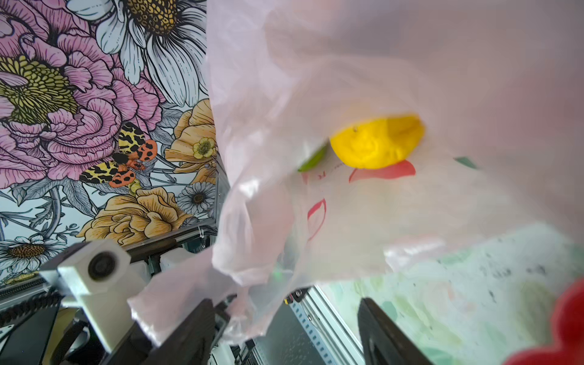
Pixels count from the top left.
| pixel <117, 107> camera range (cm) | 38.0 |
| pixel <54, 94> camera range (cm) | 32.3 |
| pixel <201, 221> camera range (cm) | 69.6 |
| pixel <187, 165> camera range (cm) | 53.7 |
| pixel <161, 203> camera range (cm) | 56.0 |
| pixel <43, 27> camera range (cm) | 27.9 |
